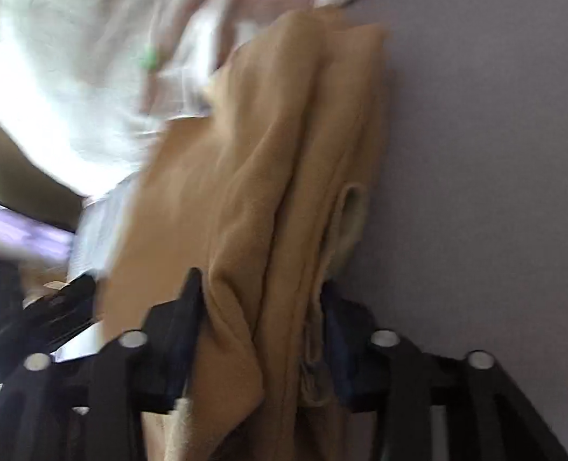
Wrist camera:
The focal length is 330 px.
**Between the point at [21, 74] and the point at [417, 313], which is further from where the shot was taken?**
point at [21, 74]

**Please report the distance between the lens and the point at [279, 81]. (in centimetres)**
12.1

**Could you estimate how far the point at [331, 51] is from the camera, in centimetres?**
13.0

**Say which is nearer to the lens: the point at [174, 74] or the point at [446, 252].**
point at [446, 252]

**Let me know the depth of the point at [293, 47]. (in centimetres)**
12.5

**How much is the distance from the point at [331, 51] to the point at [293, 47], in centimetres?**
1.8

